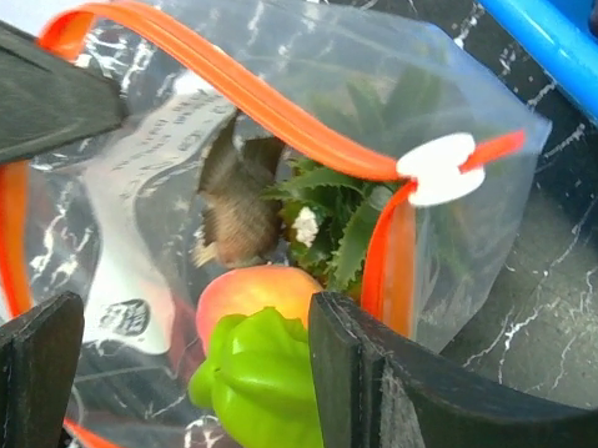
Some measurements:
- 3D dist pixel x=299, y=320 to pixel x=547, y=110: 26.9cm
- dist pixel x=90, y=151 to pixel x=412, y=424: 12.0cm
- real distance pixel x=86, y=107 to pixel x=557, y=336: 28.7cm
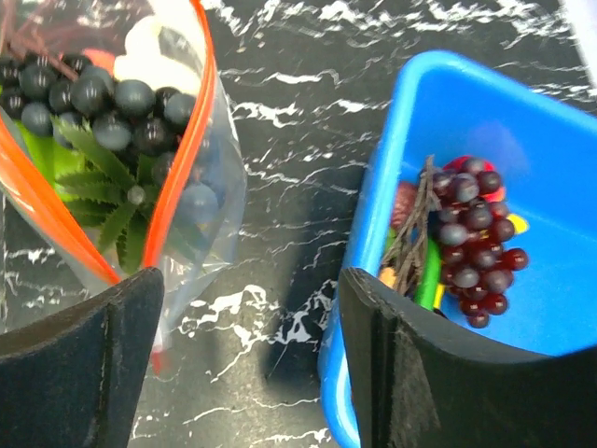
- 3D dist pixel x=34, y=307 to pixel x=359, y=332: 30.9cm
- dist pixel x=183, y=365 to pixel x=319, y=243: 16.7cm
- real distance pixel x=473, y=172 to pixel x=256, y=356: 24.8cm
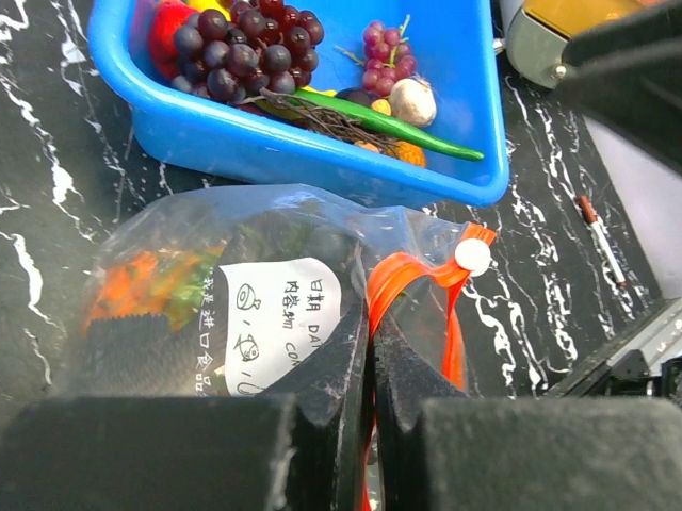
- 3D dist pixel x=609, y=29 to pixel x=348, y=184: 20.5cm
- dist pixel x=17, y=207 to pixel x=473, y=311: 40.8cm
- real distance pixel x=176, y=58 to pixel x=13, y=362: 23.6cm
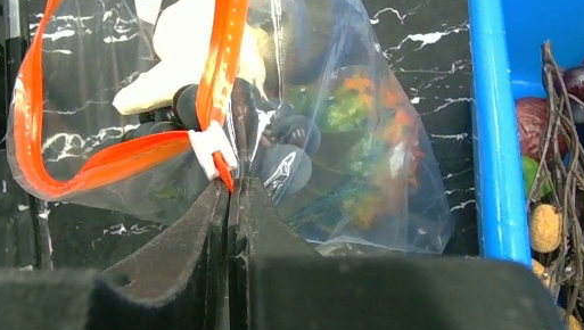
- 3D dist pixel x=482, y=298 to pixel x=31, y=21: 53.1cm
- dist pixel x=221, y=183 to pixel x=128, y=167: 5.2cm
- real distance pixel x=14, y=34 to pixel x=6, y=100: 9.0cm
